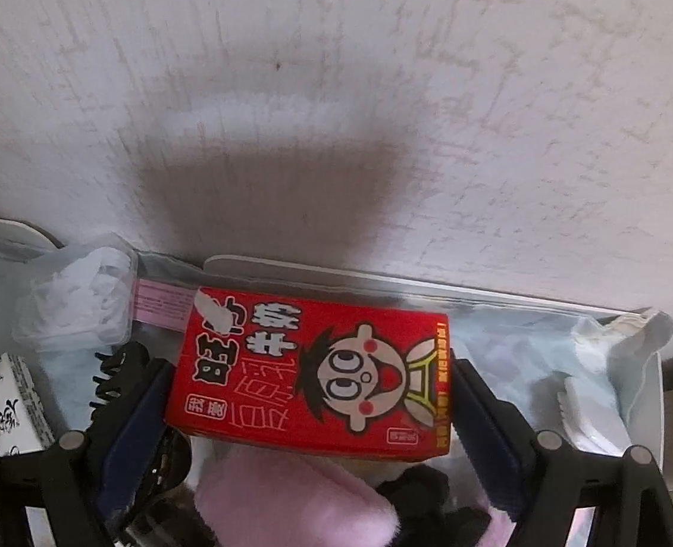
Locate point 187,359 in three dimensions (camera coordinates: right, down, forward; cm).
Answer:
(-4.3, 2.5, 9.8)

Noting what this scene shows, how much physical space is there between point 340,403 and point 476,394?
0.125ft

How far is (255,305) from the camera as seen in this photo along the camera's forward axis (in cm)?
11.1

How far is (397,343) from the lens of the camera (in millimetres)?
106

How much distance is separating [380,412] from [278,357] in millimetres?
33

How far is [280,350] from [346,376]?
0.020 metres

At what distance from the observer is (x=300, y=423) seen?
0.092 meters

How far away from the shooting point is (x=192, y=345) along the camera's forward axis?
0.100 m

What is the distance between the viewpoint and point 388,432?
0.305 feet

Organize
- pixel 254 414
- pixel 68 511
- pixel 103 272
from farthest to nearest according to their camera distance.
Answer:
pixel 103 272 → pixel 254 414 → pixel 68 511

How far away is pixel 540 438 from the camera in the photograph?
0.073 meters

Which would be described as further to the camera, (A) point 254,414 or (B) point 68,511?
(A) point 254,414

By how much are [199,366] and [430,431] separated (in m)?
0.068

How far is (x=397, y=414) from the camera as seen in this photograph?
96 millimetres

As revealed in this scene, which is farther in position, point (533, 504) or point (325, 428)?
point (325, 428)

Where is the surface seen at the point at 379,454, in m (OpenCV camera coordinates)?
(0.012, 0.049, 0.091)

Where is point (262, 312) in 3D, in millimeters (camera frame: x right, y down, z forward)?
(-22, 12, 110)

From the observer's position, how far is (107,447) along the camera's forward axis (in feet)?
0.210

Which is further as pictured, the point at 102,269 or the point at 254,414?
the point at 102,269

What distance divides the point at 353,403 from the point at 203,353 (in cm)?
4.5

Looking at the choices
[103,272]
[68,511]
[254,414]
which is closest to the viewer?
[68,511]

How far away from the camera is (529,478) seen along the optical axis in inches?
2.49
